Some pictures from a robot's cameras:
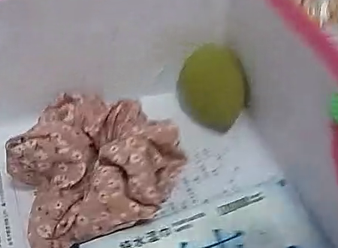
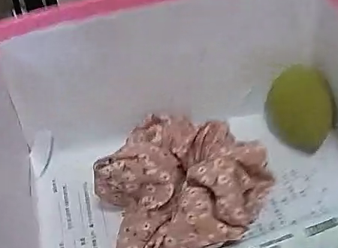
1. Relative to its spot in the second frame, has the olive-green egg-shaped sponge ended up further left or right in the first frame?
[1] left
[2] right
[1]
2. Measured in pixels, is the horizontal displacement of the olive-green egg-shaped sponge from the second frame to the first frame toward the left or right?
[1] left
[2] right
[1]
